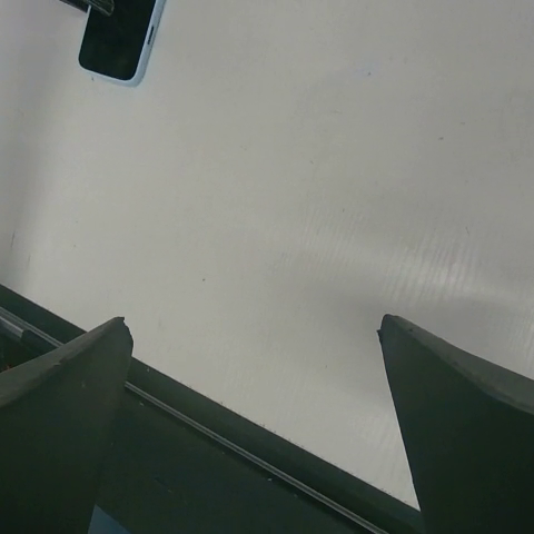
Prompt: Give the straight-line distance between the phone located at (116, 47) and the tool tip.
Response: About 42.2 cm

